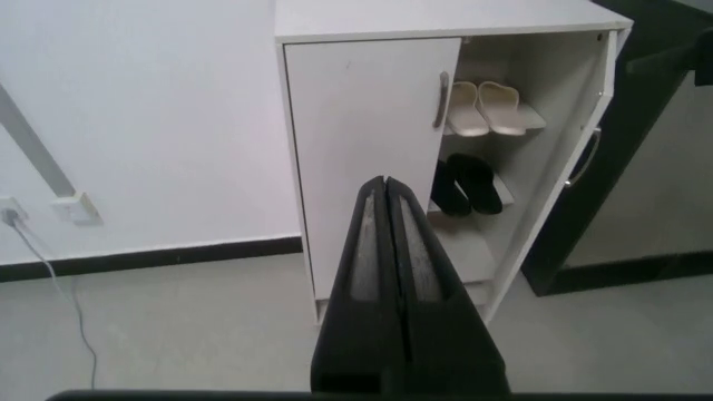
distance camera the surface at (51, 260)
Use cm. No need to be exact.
117
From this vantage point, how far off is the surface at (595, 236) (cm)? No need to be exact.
99
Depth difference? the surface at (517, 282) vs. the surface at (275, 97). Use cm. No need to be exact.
35
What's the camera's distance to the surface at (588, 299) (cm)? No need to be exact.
121
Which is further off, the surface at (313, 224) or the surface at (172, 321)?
surface at (172, 321)
